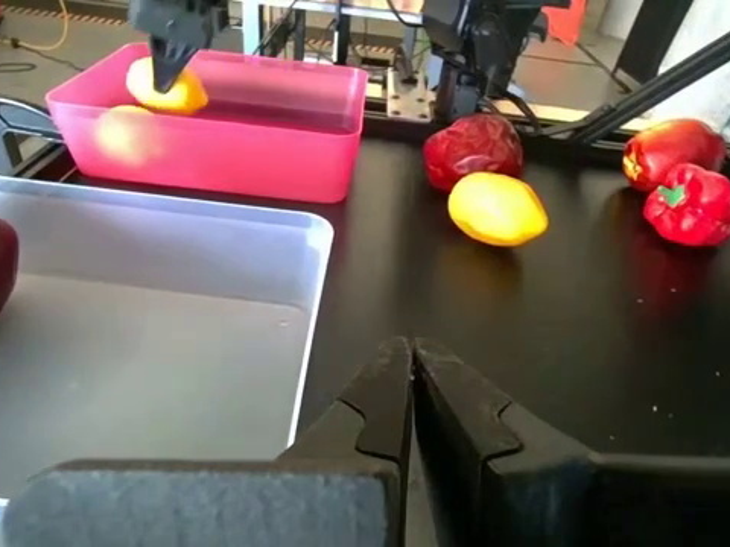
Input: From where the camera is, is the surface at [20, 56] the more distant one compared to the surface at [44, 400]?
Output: Yep.
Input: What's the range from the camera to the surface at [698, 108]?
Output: Roughly 288.3 cm.
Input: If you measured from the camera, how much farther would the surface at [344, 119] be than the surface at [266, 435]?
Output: Roughly 30.2 cm.
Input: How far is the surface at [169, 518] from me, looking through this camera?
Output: Roughly 3.5 cm.
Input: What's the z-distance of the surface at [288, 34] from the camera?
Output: Roughly 226.0 cm.
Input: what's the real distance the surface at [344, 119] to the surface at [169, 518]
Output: Roughly 54.9 cm.
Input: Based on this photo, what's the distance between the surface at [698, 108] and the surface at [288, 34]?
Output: Roughly 241.8 cm.
